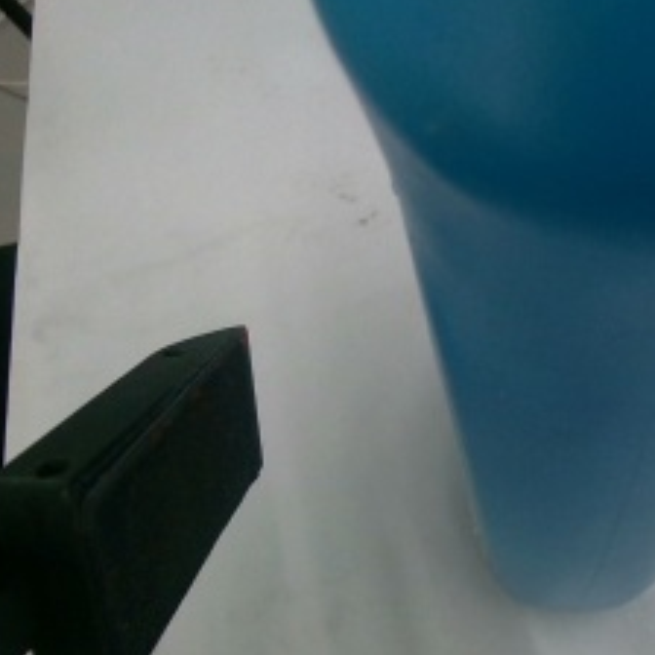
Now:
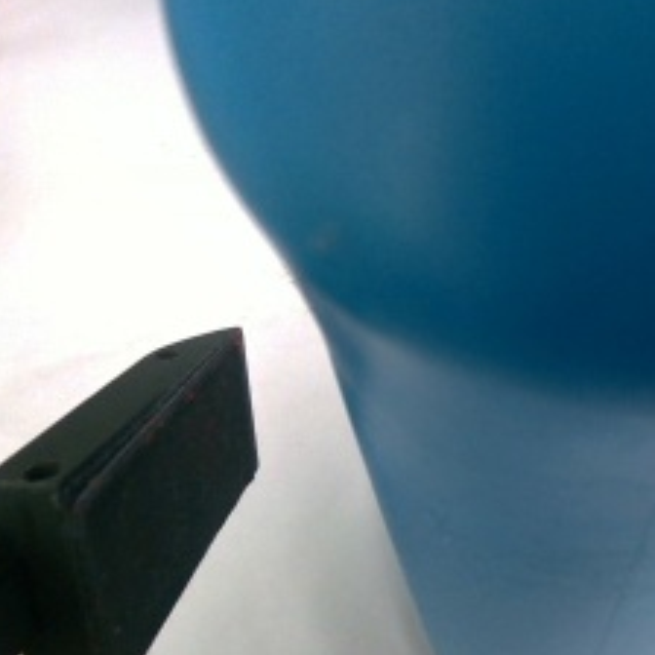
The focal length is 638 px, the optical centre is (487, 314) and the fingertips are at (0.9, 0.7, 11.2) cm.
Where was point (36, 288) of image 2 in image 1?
[103, 198]
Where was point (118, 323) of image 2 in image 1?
[179, 232]
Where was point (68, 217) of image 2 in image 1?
[127, 132]
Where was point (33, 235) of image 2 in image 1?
[96, 148]
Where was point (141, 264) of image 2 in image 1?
[196, 176]
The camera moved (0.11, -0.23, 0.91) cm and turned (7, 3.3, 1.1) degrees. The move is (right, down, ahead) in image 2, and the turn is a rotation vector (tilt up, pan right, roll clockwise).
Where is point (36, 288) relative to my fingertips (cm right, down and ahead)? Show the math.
Match in image 1: (103, 198)
Lens distortion: small
Corrected for the turn = (103, 198) rotated by (-7, -3.3, -1.1) degrees = (56, 282)
Disparity in x = 56 - 36 = 20 px
Pixels from centre = 56 - 487 = -431 px
Depth = (focal length * move right - pixels from centre * move ahead) / disparity = (638 * 0.11 - (-431) * 0.91) / 20 = (70.18 - (-392.21)) / 20 = 462.39 / 20 = 23.1 cm
Right of the camera: about -16.5 cm
Down from the camera: about -1.0 cm
From the fingertips = (right, down, depth) - fingertips = (-16.5, -1.0, 23.1) - (0.9, 0.7, 11.2) = (-17.4, -1.7, 11.9) cm
Between the fingers? no
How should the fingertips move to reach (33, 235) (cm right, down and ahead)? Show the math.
Match in image 1: (96, 148)
Lens distortion: small, but the parallax is too slight for a reliable depth
Depth by eye: about 23.8 cm
Right of the camera: about -17.1 cm
Down from the camera: about -3.0 cm
From the fingertips = (right, down, depth) - fingertips = (-17.1, -3.0, 23.8) - (0.9, 0.7, 11.2) = (-18.0, -3.7, 12.6) cm
Between the fingers? no
